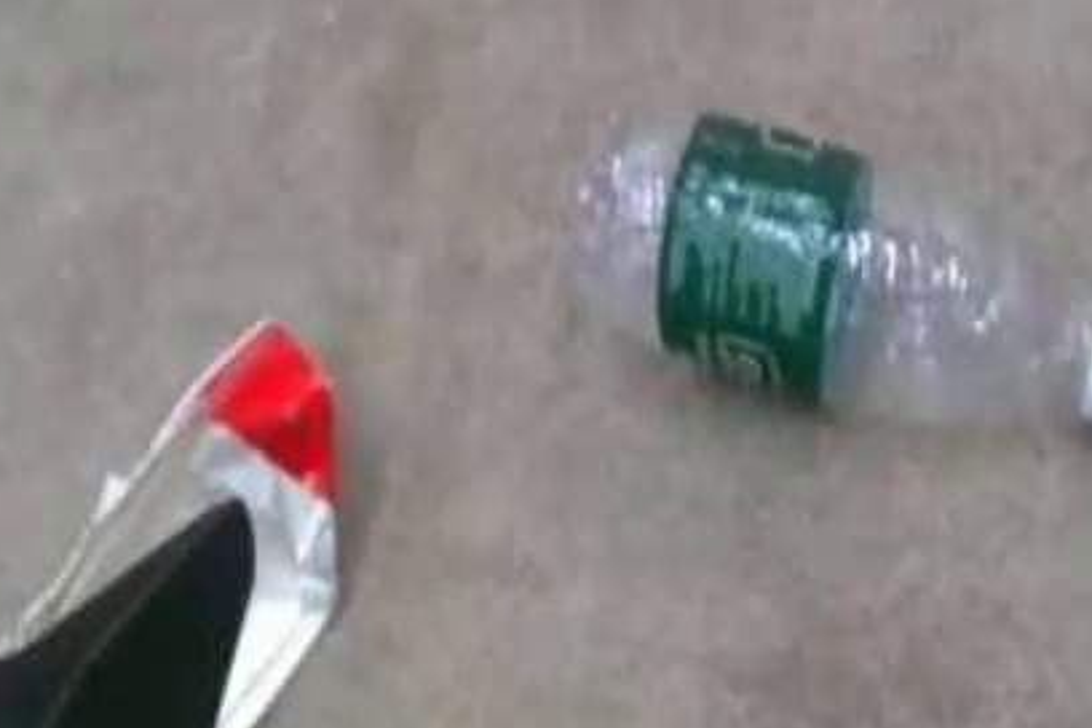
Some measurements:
the green label width, estimated:
5.2 centimeters
